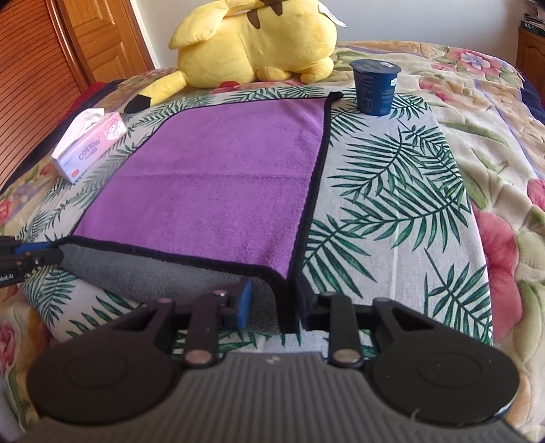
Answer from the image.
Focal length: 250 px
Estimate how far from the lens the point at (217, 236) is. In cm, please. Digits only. 19.7
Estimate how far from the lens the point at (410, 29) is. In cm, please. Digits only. 89.7
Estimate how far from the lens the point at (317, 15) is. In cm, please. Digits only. 35.5
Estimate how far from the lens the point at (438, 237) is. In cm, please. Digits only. 16.5
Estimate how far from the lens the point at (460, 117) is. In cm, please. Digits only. 29.4
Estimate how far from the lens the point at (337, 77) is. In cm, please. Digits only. 44.4
